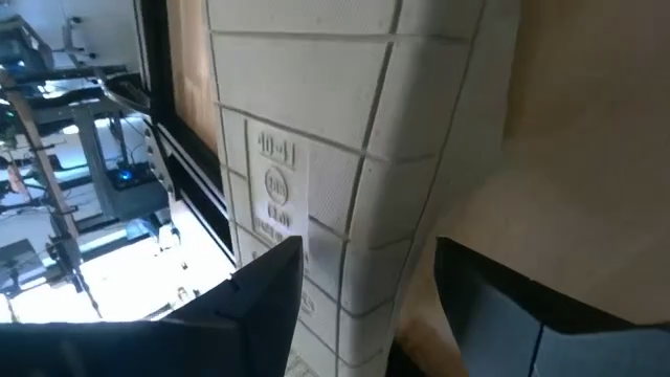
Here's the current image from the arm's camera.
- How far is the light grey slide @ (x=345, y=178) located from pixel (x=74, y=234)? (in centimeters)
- roughly 406.9cm
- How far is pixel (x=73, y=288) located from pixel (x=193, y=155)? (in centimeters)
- roughly 446.5cm
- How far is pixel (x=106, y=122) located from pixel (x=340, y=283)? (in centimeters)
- roughly 355.5cm
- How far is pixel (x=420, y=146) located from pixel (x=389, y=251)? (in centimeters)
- roughly 3.3cm
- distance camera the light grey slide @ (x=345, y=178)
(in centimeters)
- roughly 9.1cm
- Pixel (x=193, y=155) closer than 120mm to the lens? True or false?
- false
